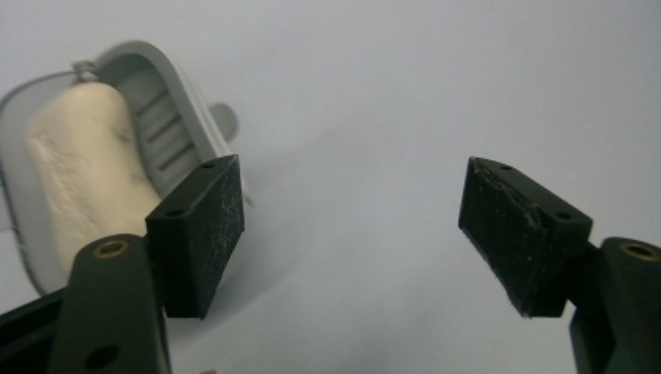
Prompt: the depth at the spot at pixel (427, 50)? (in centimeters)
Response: Somewhere near 25.1 cm.

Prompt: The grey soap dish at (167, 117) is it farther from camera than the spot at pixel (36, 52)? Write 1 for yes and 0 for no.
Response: 0

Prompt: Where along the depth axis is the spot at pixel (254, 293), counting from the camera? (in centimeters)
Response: Somewhere near 17.8 cm.

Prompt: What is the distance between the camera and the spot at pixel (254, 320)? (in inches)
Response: Estimated at 6.8 in.

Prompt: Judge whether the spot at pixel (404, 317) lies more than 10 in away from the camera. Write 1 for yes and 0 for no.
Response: 0

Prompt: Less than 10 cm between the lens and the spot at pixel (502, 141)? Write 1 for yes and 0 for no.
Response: 0

